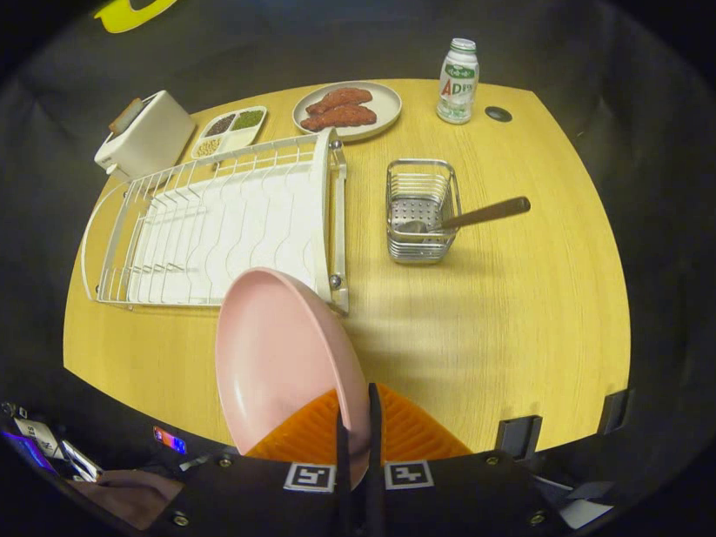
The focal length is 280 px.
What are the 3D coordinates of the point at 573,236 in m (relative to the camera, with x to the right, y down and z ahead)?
(0.309, -0.056, 0.322)

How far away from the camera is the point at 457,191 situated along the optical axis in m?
0.262

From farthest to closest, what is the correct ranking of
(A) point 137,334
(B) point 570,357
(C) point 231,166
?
(C) point 231,166 > (A) point 137,334 > (B) point 570,357

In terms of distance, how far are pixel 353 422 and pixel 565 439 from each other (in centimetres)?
33.5

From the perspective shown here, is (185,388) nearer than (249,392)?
No

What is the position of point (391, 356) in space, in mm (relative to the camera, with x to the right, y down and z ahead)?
(36, 111, 299)

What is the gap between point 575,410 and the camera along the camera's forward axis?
230mm

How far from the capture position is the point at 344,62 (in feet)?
1.515

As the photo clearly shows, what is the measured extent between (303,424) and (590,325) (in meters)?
0.368

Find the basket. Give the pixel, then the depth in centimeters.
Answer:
[418, 211], 35.2 centimeters

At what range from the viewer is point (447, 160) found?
0.395 meters

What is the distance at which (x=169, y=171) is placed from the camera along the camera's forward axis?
1.322 feet

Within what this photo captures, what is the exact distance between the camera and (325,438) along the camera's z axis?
0.089 metres

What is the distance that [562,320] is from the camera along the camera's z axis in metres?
0.282

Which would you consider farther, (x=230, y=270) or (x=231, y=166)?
(x=231, y=166)

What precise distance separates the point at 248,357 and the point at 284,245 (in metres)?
0.192

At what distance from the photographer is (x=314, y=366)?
0.171 m

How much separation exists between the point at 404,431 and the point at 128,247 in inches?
22.55

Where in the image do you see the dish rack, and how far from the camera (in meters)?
[213, 225], 0.396 meters
